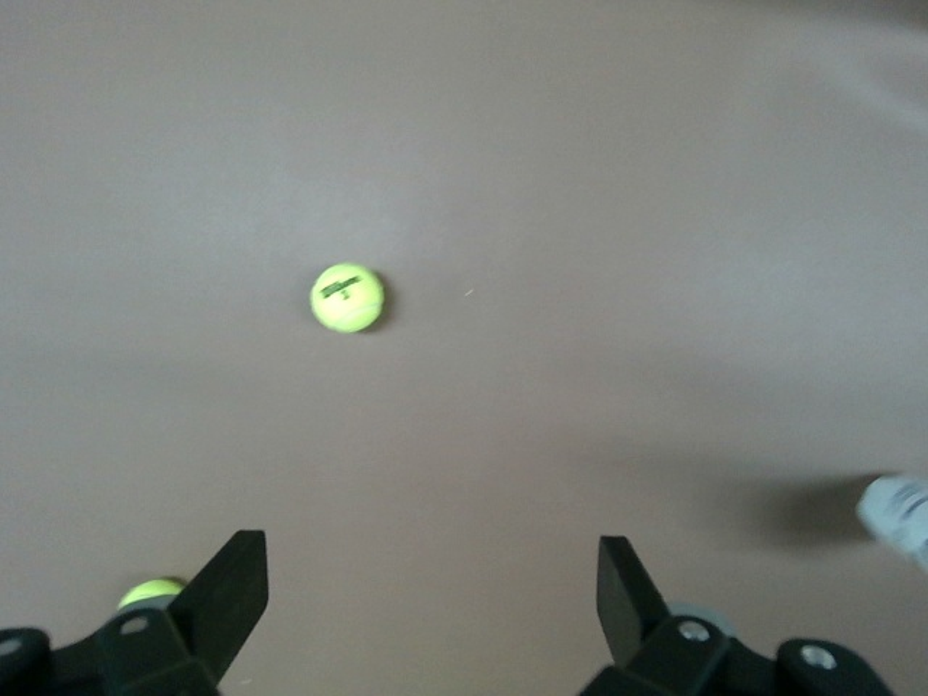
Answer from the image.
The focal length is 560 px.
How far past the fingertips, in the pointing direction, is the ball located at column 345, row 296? Approximately 38.0 cm
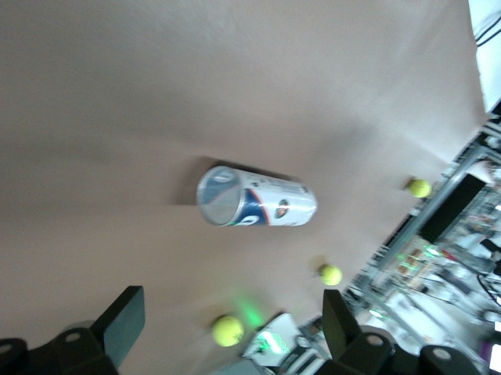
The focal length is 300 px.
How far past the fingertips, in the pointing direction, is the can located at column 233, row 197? Approximately 20.9 cm
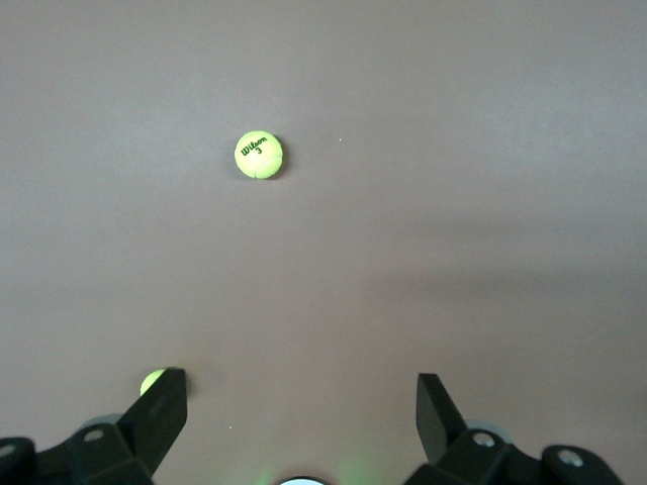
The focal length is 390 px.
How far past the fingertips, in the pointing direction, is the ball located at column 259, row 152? Approximately 39.2 cm
